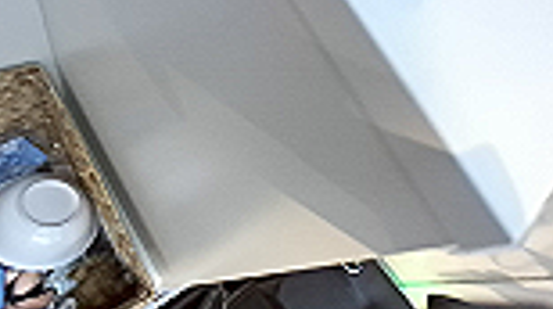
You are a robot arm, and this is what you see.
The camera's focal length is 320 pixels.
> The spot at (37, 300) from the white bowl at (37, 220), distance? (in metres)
About 0.142 m.
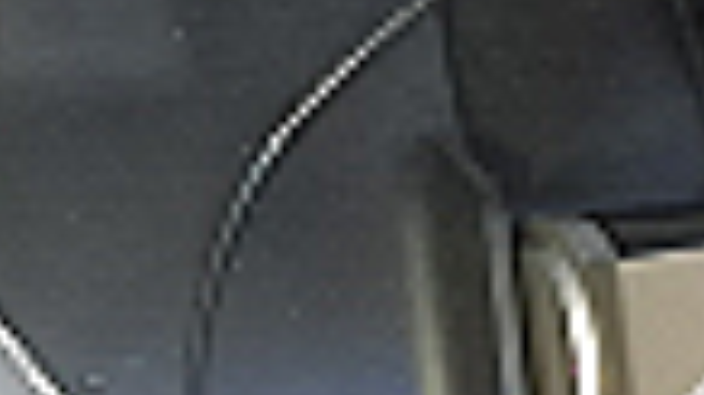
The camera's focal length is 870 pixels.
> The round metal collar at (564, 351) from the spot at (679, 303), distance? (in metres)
About 0.073 m.
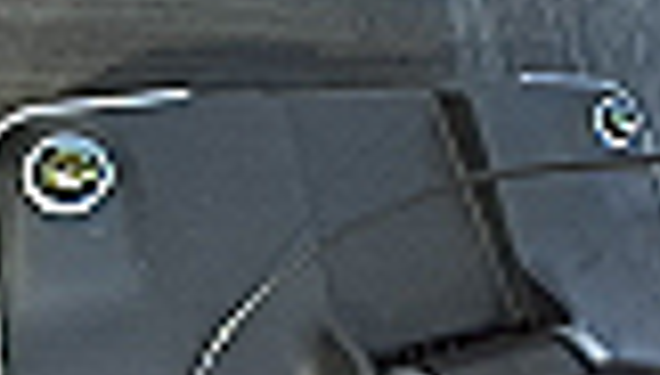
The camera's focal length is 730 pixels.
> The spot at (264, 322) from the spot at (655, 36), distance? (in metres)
About 0.988 m.
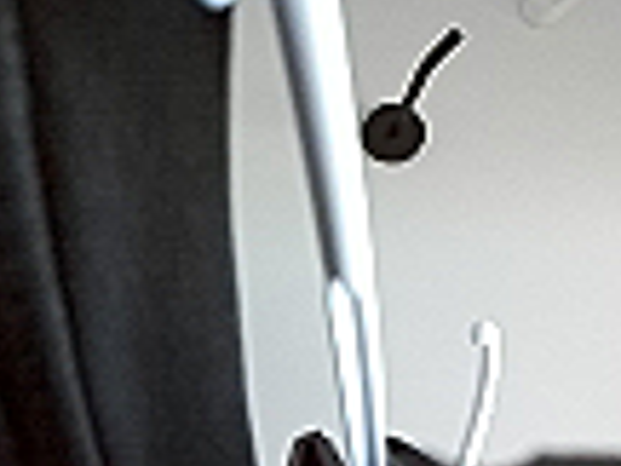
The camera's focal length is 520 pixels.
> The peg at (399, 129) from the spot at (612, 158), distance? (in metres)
About 0.153 m.
